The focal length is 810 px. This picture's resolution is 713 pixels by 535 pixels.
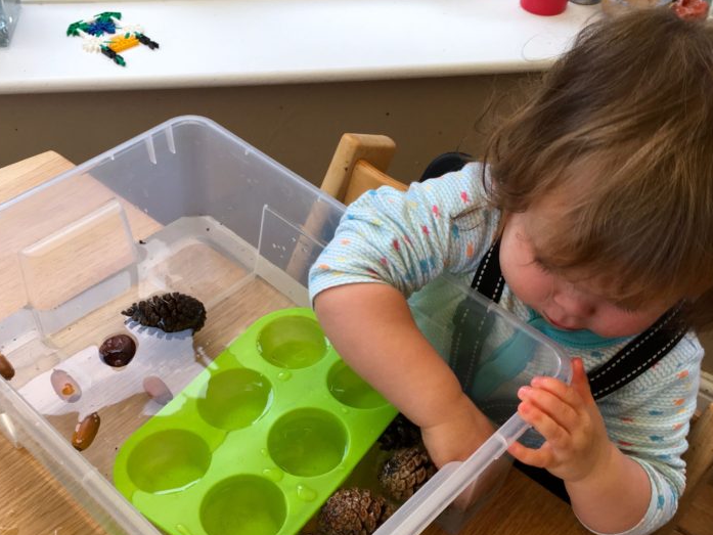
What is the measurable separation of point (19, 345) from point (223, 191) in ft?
0.76

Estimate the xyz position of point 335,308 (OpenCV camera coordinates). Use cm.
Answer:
(-2, 3, 62)

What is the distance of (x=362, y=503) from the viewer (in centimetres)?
54

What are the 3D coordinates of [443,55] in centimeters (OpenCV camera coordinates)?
(12, -28, 109)

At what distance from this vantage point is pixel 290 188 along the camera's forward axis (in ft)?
2.31

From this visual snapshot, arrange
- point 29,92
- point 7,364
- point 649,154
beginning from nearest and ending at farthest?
1. point 649,154
2. point 7,364
3. point 29,92

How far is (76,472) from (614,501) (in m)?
0.34

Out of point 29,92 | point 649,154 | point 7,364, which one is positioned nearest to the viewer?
point 649,154

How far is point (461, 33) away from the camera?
3.74 feet

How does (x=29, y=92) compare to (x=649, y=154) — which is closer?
(x=649, y=154)

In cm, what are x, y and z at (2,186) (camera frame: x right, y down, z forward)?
(-34, -8, 78)

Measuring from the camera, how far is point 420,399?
1.88 feet

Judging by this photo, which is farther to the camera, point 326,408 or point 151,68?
point 151,68

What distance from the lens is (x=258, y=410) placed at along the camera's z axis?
0.65 m

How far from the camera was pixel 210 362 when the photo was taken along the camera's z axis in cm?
68

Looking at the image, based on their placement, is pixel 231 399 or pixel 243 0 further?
pixel 243 0

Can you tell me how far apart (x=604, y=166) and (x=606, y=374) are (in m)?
0.19

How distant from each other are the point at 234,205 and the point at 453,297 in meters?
0.25

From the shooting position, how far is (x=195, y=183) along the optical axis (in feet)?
2.57

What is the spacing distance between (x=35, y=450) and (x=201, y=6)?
77cm

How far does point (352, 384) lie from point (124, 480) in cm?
20

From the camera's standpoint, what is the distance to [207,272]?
0.77m

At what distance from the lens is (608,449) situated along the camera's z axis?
532 millimetres
